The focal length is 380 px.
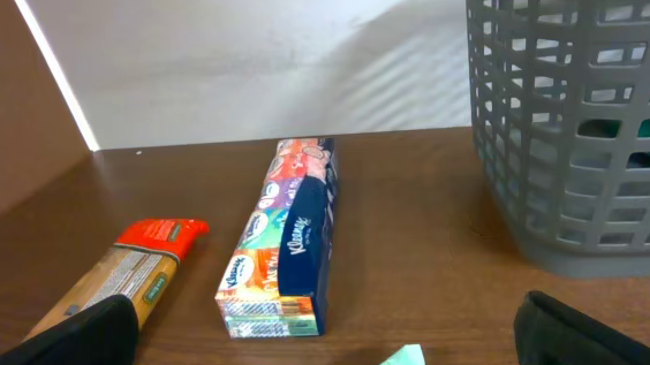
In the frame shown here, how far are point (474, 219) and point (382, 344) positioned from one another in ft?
0.588

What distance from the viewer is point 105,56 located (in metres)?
0.609

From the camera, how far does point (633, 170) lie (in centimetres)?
24.3

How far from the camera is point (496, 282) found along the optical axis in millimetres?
312

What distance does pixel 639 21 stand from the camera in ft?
0.637

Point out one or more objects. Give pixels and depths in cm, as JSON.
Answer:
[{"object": "long orange pasta packet", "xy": [127, 276], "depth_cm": 33.1}, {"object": "tissue pack", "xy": [282, 245], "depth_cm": 30.2}]

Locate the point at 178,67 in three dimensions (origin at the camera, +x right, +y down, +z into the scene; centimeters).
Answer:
(-23.5, -18.4, 60.3)

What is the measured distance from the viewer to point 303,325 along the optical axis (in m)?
0.281

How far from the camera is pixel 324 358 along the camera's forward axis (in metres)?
0.273

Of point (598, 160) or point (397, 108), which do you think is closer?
point (598, 160)

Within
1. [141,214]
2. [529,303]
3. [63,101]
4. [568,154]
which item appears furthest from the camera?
[63,101]

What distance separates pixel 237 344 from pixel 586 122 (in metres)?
0.300

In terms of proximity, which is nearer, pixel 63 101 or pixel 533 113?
pixel 533 113

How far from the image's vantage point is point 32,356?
6.2 centimetres

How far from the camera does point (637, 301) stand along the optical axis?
0.907 feet

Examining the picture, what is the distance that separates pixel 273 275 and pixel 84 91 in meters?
0.566

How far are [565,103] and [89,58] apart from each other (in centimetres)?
67.4

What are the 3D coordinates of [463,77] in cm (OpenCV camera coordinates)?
(20.9, -15.8, 55.7)
